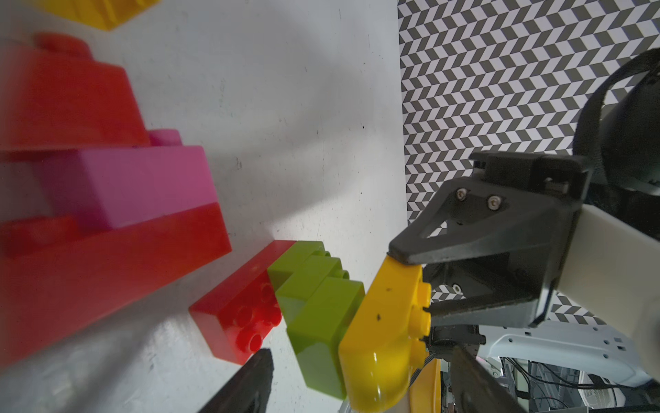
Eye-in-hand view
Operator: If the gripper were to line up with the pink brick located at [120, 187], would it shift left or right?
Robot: Left
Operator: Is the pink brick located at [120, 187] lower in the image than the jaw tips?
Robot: No
